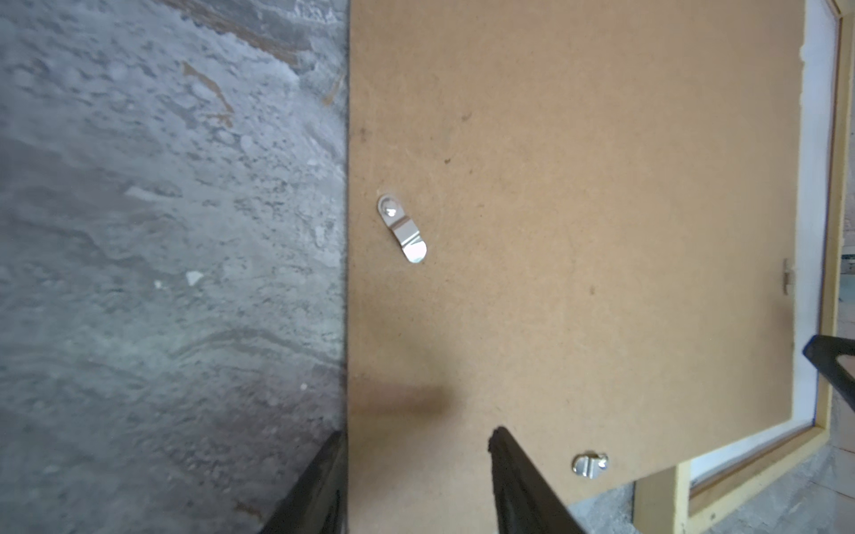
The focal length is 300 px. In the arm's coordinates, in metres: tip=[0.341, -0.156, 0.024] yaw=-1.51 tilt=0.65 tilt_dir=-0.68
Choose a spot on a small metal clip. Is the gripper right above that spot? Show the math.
Small metal clip: pixel (589, 464)
Spot straight below the gripper: (403, 435)
Gap right in the picture ≈ 0.085 m
Gap up in the picture ≈ -0.027 m
Picture right, in the arm's axes = (cos(yaw), sin(yaw)) = (cos(-1.51), sin(-1.51)) = (0.061, -0.998)
Picture up, in the arm's axes = (-sin(yaw), cos(yaw)) = (0.998, 0.061)
Move = gap right × picture right + gap up × picture up = 0.085 × (0.061, -0.998) + (-0.027) × (0.998, 0.061) = (-0.022, -0.086) m
Target = tip + move = (0.341, -0.156) + (-0.022, -0.086) = (0.319, -0.242) m
Length of the move = √((-0.022)² + (-0.086)²) = 0.089 m
Lined up (within 0.02 m)? 0.089 ≥ 0.02, so no
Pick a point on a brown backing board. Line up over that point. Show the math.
Brown backing board: pixel (577, 138)
Spot straight below the gripper: (403, 435)
Gap right in the picture ≈ 0.071 m
Gap up in the picture ≈ 0.103 m
Picture right, in the arm's axes = (cos(yaw), sin(yaw)) = (cos(-1.51), sin(-1.51)) = (0.061, -0.998)
Picture up, in the arm's axes = (-sin(yaw), cos(yaw)) = (0.998, 0.061)
Move = gap right × picture right + gap up × picture up = 0.071 × (0.061, -0.998) + 0.103 × (0.998, 0.061) = (0.107, -0.065) m
Target = tip + move = (0.341, -0.156) + (0.107, -0.065) = (0.448, -0.221) m
Length of the move = √(0.107² + (-0.065)²) = 0.125 m
Lined up to begin with (within 0.02 m)? 0.125 ≥ 0.02, so no
